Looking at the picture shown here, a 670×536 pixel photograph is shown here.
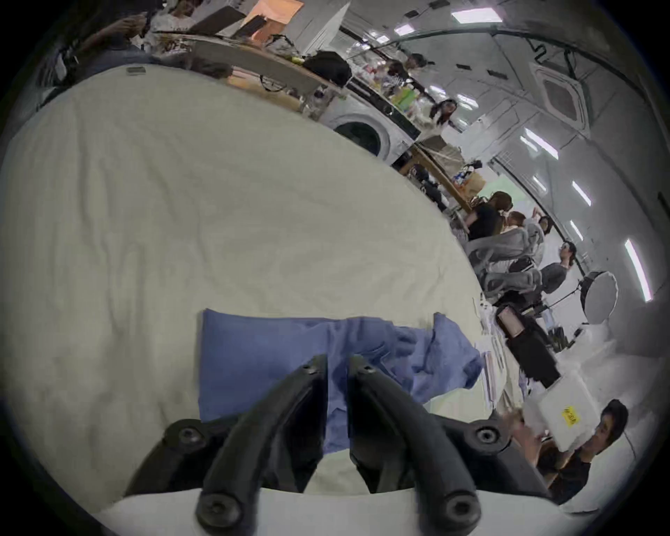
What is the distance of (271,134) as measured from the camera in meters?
0.38

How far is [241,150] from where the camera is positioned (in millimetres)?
283

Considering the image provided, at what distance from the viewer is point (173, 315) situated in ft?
0.41

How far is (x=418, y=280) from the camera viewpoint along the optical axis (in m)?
0.41

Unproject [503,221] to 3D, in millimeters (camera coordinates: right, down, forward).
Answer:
(1402, -398, 1238)

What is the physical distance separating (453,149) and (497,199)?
60.1 cm

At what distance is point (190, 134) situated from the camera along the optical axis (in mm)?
226

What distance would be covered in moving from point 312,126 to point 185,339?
759mm

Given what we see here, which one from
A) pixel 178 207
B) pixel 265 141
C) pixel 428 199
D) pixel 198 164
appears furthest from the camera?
pixel 428 199

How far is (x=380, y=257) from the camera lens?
14.21 inches

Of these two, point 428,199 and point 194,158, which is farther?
point 428,199

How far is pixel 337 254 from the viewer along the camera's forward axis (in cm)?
29.0

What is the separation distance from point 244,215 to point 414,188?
102.3cm

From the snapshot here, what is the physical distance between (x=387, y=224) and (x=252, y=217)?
1.070 feet

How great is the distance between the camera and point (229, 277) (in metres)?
0.18

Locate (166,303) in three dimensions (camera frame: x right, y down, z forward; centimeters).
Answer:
(-14.3, 2.9, 12.6)

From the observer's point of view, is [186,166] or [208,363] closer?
[208,363]

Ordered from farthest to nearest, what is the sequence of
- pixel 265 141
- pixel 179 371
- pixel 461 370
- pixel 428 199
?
pixel 428 199 → pixel 265 141 → pixel 461 370 → pixel 179 371

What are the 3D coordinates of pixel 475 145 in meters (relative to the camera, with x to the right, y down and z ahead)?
(4.315, -3.820, 4.358)

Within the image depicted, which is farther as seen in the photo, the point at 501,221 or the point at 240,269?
the point at 501,221

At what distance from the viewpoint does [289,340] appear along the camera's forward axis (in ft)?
0.58

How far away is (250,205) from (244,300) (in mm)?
131

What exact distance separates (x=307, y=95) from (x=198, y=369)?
50.25 inches
